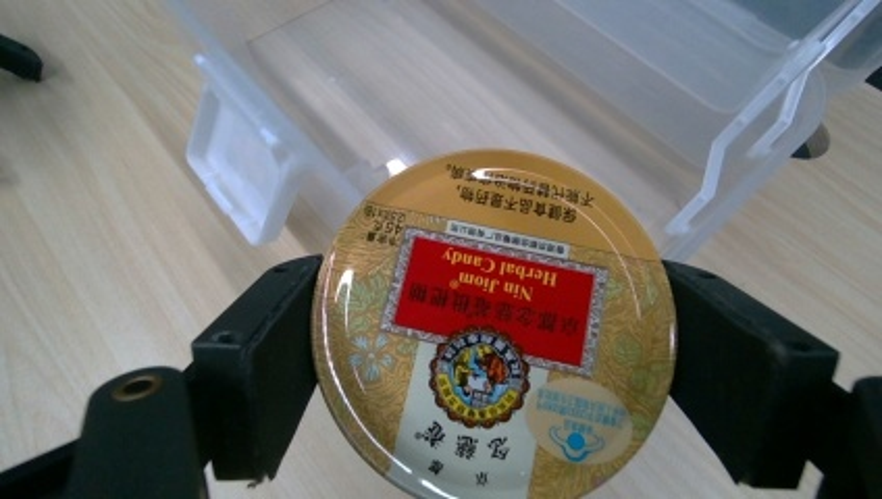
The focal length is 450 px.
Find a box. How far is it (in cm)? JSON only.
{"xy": [662, 92], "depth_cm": 31.8}
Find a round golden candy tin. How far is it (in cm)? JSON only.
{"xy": [494, 339], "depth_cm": 7.9}
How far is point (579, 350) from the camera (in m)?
0.078
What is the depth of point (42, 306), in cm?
24.2
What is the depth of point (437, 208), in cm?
8.5
